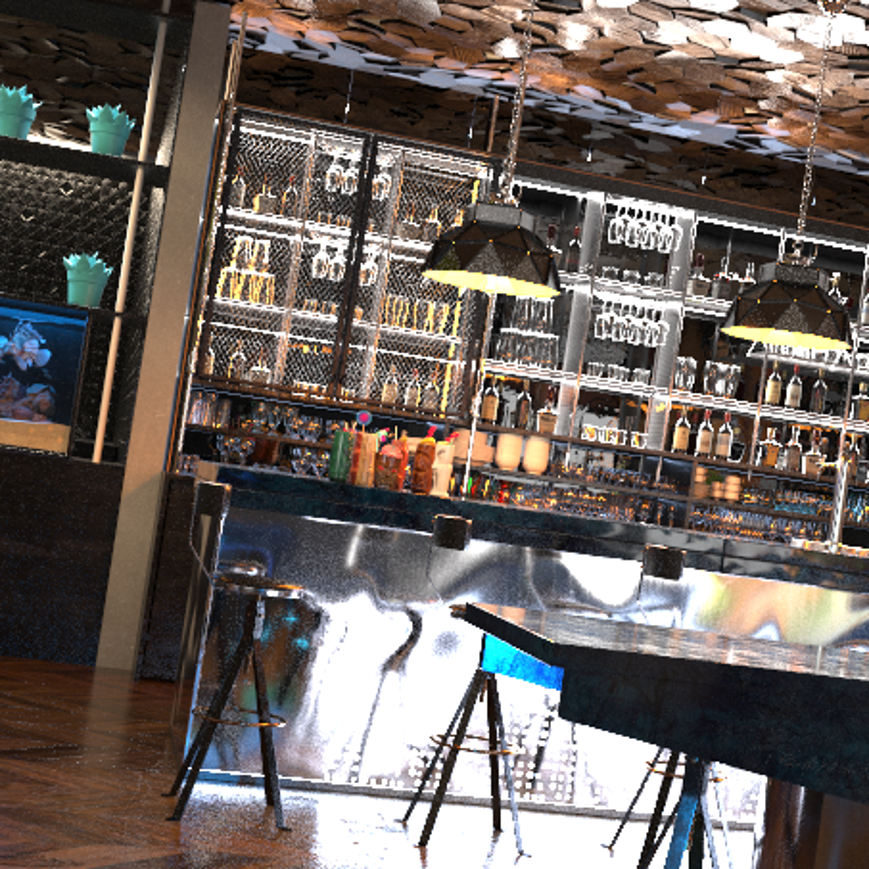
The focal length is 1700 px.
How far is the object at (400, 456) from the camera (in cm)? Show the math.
Edge pixels: (401, 428), (398, 492)
True size ~ 26.0 cm
Size in the image = sqrt((401 - 398)**2 + (492 - 428)**2) = 64 px
Distance = focal length * true size / size in the image = 1700 * 26.0 / 64 = 690.6 cm
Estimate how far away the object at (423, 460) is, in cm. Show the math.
Edge pixels: (429, 427), (423, 493)
True size ~ 26.7 cm
Size in the image = sqrt((429 - 423)**2 + (493 - 427)**2) = 66 px
Distance = focal length * true size / size in the image = 1700 * 26.7 / 66 = 687.7 cm
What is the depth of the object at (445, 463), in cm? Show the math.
Edge pixels: (452, 436), (442, 497)
True size ~ 24.2 cm
Size in the image = sqrt((452 - 442)**2 + (497 - 436)**2) = 62 px
Distance = focal length * true size / size in the image = 1700 * 24.2 / 62 = 663.5 cm
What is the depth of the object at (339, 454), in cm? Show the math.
Edge pixels: (343, 426), (337, 483)
True size ~ 22.0 cm
Size in the image = sqrt((343 - 337)**2 + (483 - 426)**2) = 57 px
Distance = focal length * true size / size in the image = 1700 * 22.0 / 57 = 656.1 cm
